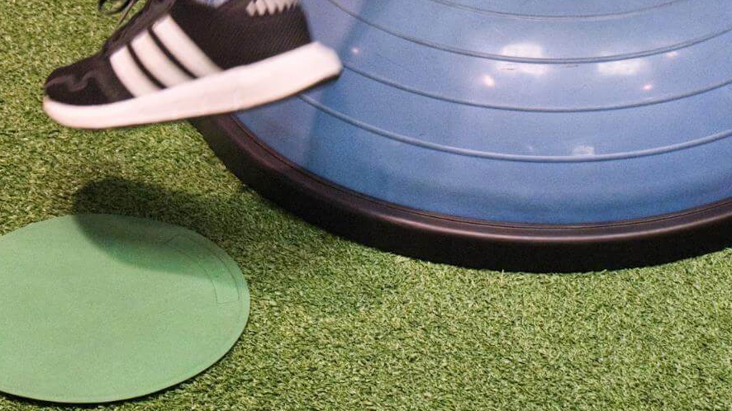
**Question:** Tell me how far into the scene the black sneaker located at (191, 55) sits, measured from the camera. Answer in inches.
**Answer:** 69.8 in

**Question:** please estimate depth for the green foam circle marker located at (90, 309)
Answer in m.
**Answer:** 1.800 m

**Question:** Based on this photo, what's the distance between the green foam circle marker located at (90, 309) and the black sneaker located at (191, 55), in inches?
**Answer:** 9.0 in

